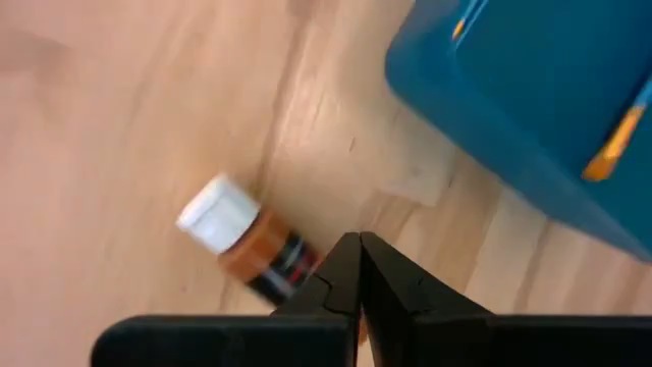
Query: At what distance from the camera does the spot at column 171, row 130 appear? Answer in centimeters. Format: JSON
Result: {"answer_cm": 14.2}
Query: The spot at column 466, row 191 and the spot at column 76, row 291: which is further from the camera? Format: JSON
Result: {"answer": "spot at column 466, row 191"}
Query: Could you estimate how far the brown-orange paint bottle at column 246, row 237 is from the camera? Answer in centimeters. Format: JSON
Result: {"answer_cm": 13.7}
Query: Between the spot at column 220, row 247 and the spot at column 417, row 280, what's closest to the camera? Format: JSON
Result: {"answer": "spot at column 417, row 280"}
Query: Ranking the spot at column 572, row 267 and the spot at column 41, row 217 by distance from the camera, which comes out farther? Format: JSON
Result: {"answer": "spot at column 572, row 267"}
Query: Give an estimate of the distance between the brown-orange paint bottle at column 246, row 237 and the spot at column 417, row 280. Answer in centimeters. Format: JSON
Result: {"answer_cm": 8.5}
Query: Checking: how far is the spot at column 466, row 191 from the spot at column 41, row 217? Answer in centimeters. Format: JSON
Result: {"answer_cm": 20.7}
